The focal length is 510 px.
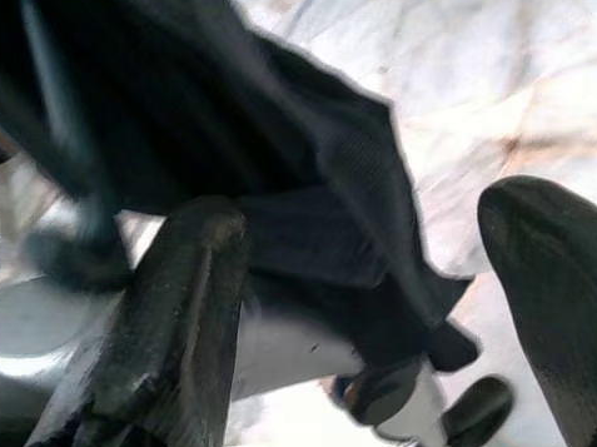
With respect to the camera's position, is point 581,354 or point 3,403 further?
point 3,403

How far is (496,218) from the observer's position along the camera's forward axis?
0.303 feet

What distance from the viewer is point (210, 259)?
0.239 ft

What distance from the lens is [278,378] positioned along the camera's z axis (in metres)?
0.278

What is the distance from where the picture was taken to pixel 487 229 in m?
0.097

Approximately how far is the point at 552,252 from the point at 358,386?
0.334 metres

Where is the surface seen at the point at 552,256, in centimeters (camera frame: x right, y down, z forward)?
(3.8, 0.5, 7.4)

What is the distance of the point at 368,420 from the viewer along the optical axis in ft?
1.313

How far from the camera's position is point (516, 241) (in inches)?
3.33

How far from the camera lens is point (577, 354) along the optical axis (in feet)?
0.219

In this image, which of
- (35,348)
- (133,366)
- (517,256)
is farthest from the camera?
(35,348)

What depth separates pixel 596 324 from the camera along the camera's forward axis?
0.063m

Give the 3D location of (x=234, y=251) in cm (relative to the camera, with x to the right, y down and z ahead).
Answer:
(-1.0, 0.5, 8.3)

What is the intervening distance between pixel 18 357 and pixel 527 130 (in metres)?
0.960

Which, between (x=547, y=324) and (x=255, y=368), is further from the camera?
(x=255, y=368)

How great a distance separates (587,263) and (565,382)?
18mm

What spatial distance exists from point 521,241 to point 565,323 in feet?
0.057

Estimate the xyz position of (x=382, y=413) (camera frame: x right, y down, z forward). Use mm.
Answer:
(70, 158, 408)

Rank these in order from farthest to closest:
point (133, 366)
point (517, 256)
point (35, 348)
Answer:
1. point (35, 348)
2. point (517, 256)
3. point (133, 366)

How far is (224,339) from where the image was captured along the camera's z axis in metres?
0.076

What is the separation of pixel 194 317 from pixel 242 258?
2.5 centimetres

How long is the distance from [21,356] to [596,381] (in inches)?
8.66

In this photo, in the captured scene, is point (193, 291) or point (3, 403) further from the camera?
point (3, 403)
